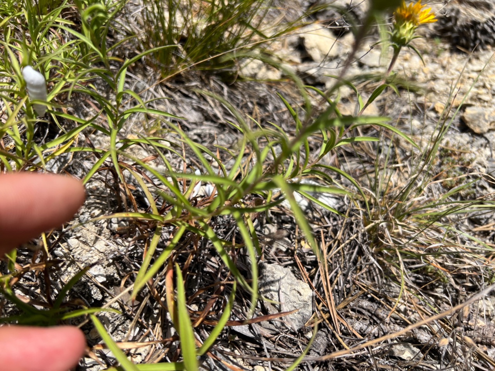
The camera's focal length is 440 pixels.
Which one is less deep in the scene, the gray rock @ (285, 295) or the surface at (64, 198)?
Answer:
surface at (64, 198)
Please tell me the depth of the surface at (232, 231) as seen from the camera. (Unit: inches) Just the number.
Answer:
11.5
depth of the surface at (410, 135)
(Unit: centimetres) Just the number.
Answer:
39.7
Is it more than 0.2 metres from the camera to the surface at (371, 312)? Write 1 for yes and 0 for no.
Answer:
1
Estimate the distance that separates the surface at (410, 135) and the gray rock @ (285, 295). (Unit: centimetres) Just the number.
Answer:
20.3
